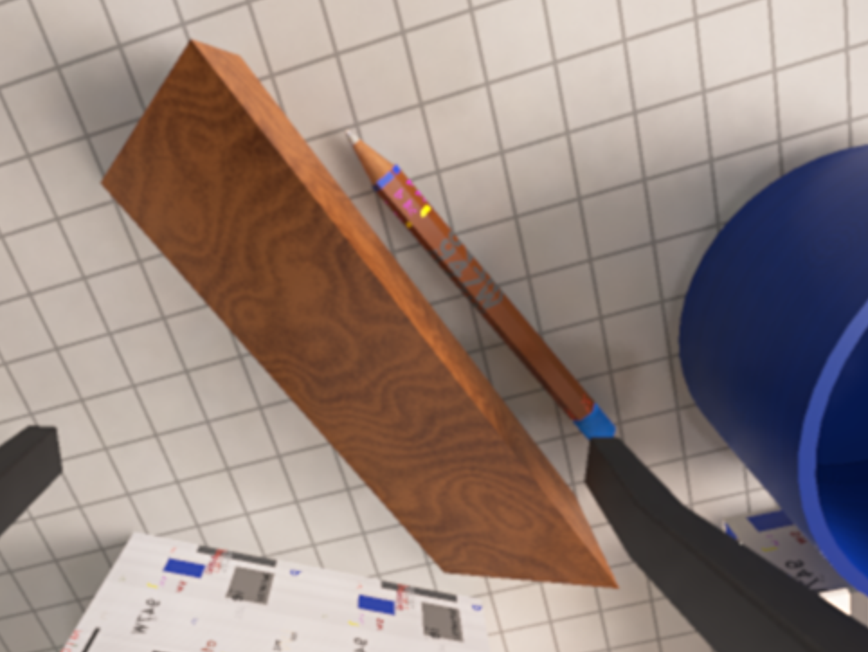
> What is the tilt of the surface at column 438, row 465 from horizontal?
41 deg
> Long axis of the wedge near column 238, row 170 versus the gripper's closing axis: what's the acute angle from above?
51 deg
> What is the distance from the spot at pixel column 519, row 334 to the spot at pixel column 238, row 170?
73 mm
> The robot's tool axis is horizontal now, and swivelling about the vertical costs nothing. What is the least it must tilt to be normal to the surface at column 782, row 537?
0 deg
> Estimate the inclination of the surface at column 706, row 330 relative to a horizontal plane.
87 deg
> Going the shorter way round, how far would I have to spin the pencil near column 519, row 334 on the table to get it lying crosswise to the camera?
50 deg
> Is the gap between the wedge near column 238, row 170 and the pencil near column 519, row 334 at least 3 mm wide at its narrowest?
yes
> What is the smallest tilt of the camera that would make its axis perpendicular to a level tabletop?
18 deg
